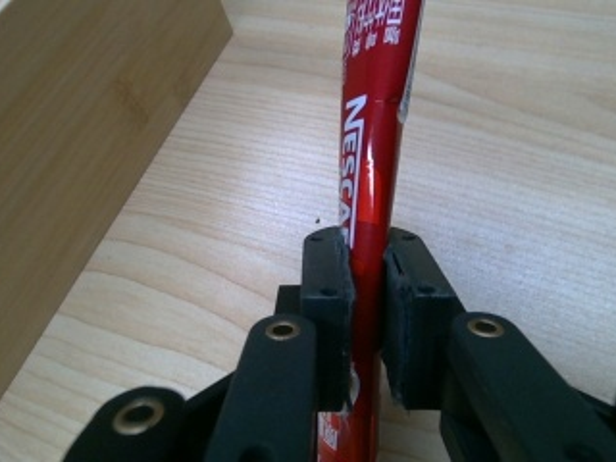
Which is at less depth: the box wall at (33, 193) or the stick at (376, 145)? stick
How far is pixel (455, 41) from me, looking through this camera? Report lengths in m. 0.18
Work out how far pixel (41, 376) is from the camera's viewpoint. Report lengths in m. 0.15
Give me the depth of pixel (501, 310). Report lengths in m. 0.13
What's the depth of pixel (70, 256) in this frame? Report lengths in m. 0.16
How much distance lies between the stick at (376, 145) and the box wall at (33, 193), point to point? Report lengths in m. 0.12
